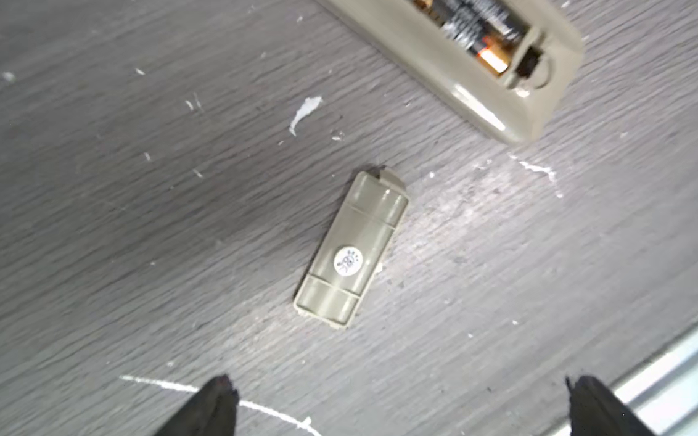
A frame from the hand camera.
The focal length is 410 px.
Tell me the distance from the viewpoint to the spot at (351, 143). ~0.155m
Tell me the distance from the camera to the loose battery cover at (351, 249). ~0.162m
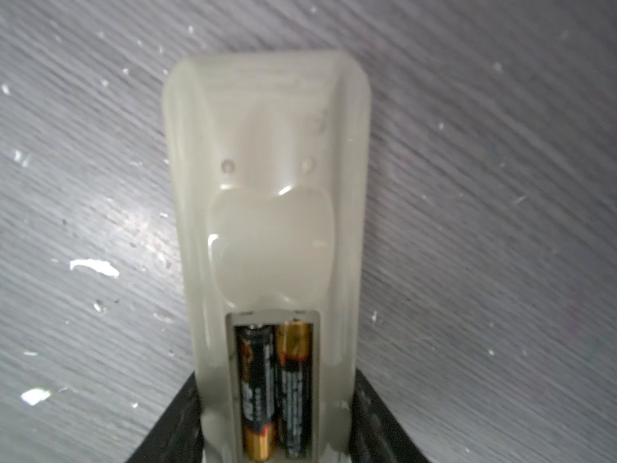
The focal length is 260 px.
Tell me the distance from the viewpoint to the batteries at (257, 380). ~0.070m
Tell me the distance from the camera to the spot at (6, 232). ~0.073m
